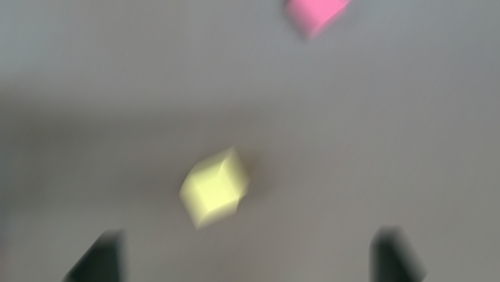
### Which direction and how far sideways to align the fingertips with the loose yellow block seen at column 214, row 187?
0.072m left.

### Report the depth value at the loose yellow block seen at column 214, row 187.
0.598m.

